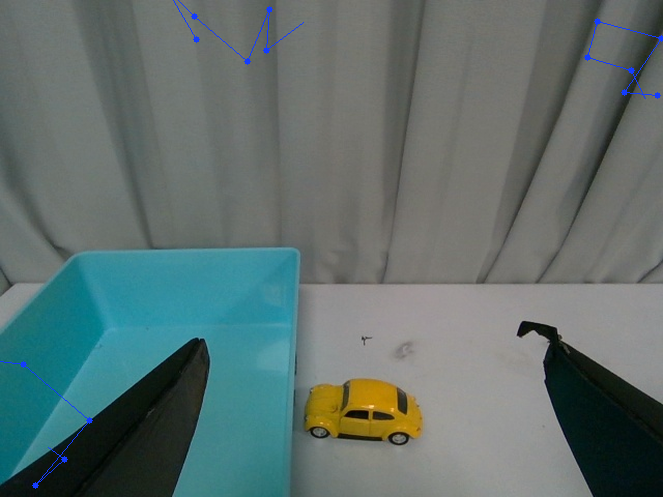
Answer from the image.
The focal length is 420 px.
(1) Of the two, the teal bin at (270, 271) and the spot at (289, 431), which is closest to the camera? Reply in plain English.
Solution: For the teal bin at (270, 271) versus the spot at (289, 431), closer to the camera is the spot at (289, 431).
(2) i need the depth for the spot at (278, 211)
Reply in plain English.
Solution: From where the picture was taken, the spot at (278, 211) is about 49.8 centimetres away.
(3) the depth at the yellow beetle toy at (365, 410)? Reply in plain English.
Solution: The image puts the yellow beetle toy at (365, 410) at a depth of 35.1 centimetres.
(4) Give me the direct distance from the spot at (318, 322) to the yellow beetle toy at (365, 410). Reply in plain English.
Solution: As the crow flies, the spot at (318, 322) to the yellow beetle toy at (365, 410) is 16.8 centimetres.
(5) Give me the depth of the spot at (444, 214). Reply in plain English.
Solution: The depth at the spot at (444, 214) is 49.9 centimetres.
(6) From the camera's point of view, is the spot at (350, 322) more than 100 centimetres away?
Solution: no
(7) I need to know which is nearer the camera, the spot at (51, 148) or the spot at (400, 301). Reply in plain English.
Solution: Between the spot at (51, 148) and the spot at (400, 301), the one closer to the camera is the spot at (51, 148).
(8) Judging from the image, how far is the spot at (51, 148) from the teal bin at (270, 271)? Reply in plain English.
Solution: The segment joining the spot at (51, 148) and the teal bin at (270, 271) has a length of 26.9 centimetres.
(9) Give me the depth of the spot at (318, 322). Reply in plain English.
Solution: The distance from the camera to the spot at (318, 322) comes out to 50.6 centimetres.
